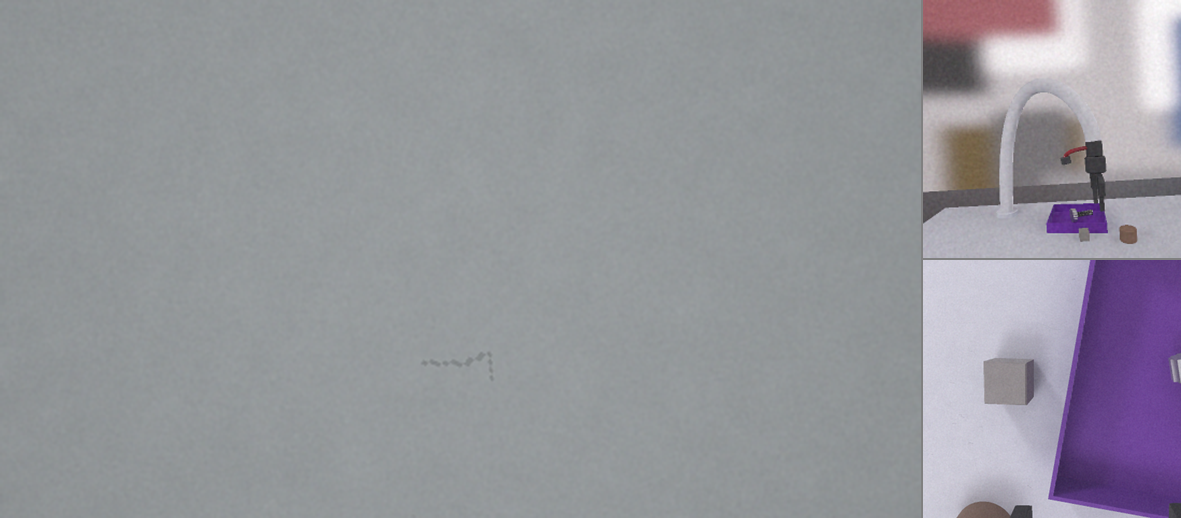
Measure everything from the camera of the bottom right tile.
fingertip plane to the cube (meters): 0.047
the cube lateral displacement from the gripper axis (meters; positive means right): -0.060
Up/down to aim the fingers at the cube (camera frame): up
